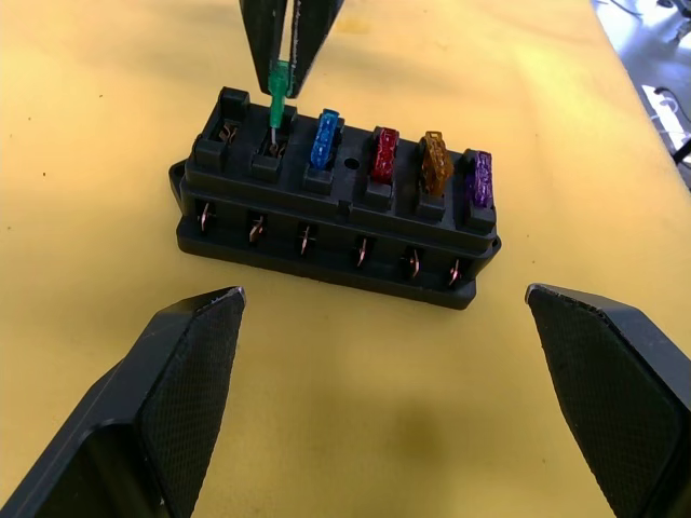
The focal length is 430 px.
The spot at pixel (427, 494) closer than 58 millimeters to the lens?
no
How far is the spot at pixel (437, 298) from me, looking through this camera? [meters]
~0.131 meters
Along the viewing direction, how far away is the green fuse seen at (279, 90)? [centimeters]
~11.1 centimeters
